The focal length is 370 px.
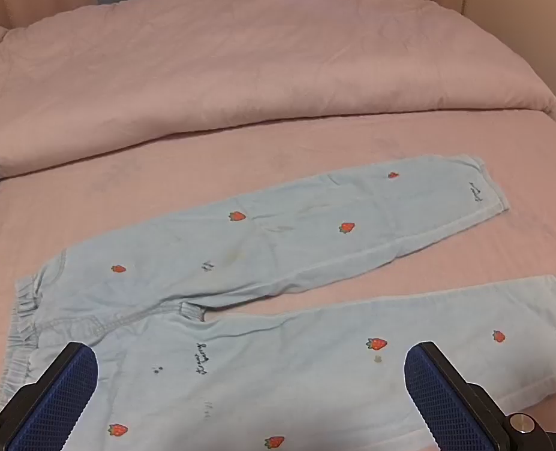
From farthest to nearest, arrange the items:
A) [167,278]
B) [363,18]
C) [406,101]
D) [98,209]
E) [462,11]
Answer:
1. [462,11]
2. [363,18]
3. [406,101]
4. [98,209]
5. [167,278]

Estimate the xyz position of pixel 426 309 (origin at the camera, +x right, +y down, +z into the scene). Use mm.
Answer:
(153, 86, 354)

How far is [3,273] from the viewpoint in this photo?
1.290 feet

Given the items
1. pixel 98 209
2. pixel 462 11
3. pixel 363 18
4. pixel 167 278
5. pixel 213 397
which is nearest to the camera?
pixel 213 397

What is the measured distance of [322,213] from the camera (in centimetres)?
44.4

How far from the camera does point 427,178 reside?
0.483 meters

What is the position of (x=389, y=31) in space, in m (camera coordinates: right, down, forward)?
(0.244, -0.415, 0.691)

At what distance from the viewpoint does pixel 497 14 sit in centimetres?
101.2

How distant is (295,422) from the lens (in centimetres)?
28.3

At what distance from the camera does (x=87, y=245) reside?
0.417 m

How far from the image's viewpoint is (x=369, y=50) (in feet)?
2.006

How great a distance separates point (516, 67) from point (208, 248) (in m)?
0.733

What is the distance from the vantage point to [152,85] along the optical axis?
21.29 inches

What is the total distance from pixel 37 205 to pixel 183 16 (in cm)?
59.0

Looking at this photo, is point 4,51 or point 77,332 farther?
point 4,51

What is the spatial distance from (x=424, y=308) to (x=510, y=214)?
21.4 centimetres

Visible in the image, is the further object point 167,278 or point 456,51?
point 456,51

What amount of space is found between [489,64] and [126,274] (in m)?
0.744

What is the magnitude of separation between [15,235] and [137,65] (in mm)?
384

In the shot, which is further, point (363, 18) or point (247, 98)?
point (363, 18)

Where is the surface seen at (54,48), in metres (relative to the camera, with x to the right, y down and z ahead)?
(-0.565, -0.464, 0.748)

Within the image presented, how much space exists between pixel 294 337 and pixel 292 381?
0.044 metres

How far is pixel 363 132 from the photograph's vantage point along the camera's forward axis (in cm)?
56.0
